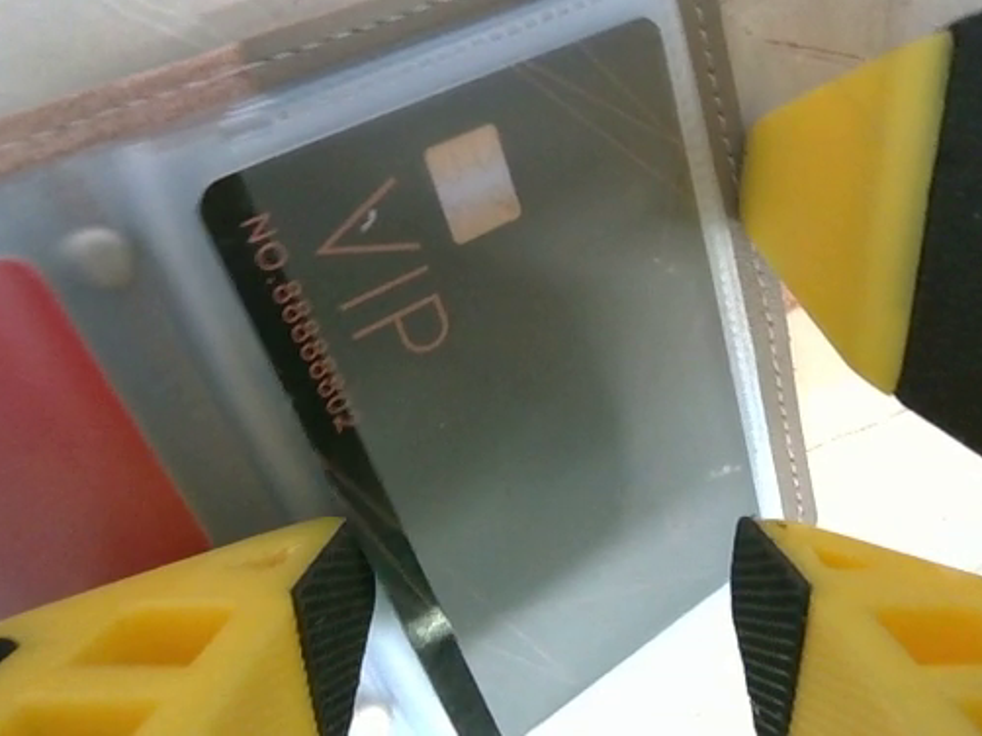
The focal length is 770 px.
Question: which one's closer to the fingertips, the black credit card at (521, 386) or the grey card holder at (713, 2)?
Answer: the black credit card

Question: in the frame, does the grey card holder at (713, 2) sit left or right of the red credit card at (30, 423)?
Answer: right

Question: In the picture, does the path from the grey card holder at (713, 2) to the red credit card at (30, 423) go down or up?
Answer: down

